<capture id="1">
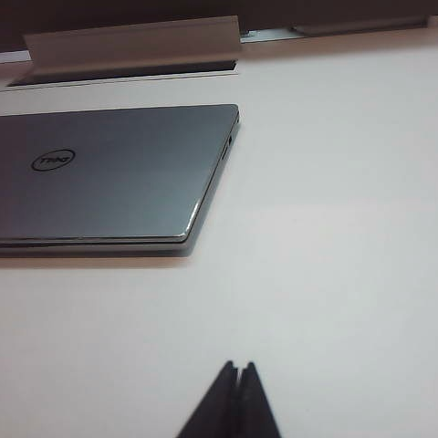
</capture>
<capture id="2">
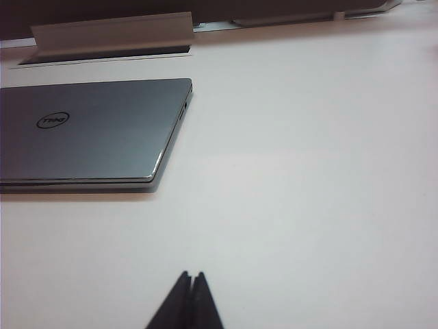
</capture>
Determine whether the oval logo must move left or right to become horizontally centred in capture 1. Right
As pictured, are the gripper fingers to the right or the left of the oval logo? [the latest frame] Right
